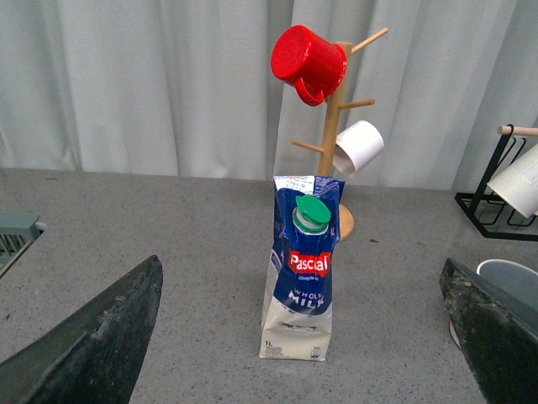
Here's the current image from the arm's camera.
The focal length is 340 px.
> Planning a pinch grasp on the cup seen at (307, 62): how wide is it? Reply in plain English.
Somewhere near 9.1 centimeters.
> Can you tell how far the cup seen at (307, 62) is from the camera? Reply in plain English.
I'd say 38.5 centimeters.
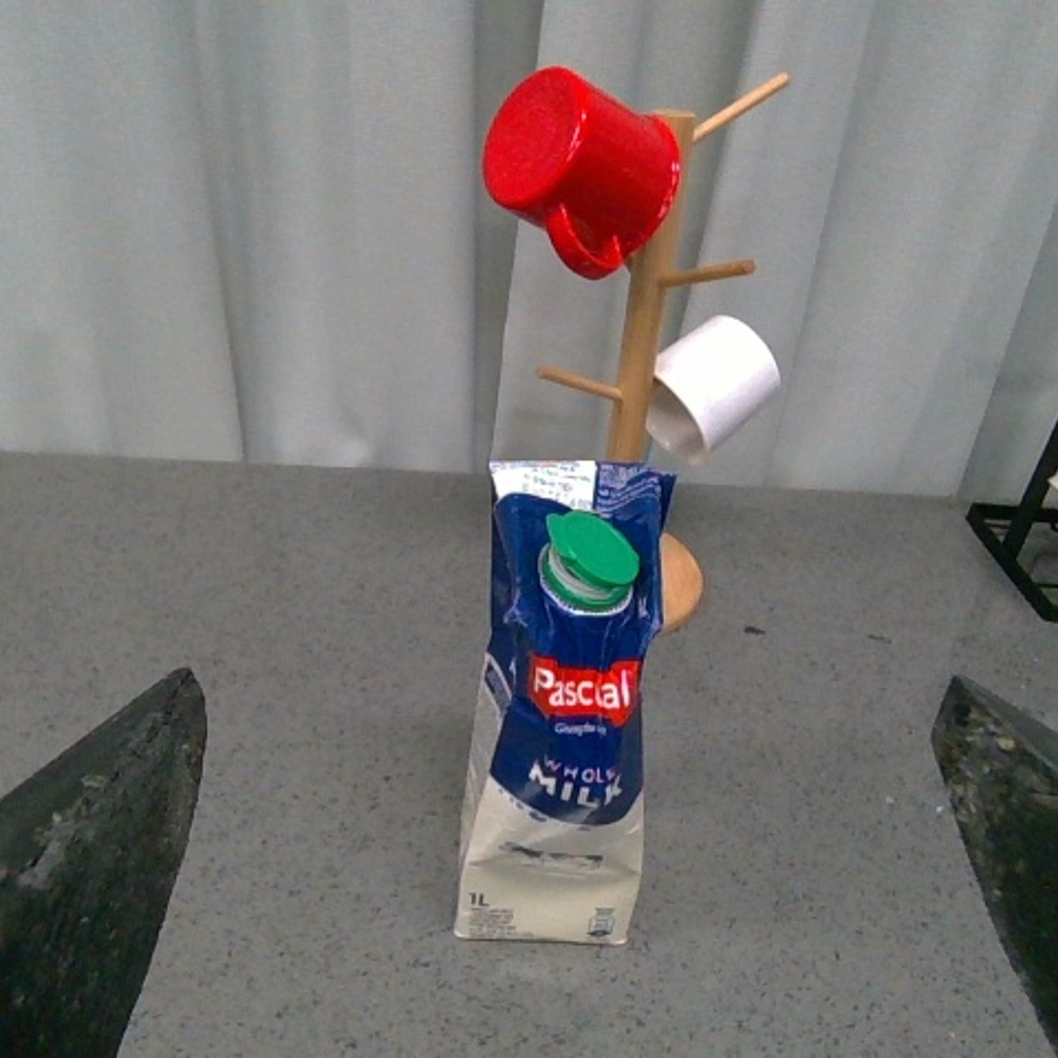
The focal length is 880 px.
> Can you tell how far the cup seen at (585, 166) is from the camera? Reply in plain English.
I'd say 38.7 centimeters.
